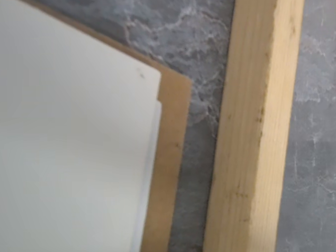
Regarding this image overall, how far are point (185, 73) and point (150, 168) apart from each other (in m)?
0.031

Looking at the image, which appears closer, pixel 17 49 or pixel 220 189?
pixel 17 49

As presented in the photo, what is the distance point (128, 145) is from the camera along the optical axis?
0.313ft

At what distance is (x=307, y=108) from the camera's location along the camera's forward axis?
14.6 centimetres

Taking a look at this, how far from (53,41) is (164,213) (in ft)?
0.155

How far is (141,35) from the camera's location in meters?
0.103

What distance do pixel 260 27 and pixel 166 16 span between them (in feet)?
0.095

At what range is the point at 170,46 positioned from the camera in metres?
0.108

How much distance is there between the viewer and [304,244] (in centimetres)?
13.9

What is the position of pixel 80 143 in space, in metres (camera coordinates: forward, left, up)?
(0.089, 0.019, -0.005)

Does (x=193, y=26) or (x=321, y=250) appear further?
(x=321, y=250)

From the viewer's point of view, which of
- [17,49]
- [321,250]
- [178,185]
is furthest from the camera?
[321,250]

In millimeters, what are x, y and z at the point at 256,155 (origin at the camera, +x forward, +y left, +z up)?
(99, -27, -8)

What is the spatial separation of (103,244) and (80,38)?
0.046 metres

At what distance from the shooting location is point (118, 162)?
0.094 m

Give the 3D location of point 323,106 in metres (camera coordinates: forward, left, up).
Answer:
(0.154, -0.076, 0.010)

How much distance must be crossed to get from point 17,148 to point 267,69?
0.067 m

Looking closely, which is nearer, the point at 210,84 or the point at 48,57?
the point at 48,57

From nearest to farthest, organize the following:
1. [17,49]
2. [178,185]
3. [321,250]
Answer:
[17,49] < [178,185] < [321,250]

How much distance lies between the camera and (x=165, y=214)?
100 mm

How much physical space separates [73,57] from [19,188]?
0.030m

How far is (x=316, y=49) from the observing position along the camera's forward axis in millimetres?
153

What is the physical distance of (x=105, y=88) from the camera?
0.304ft
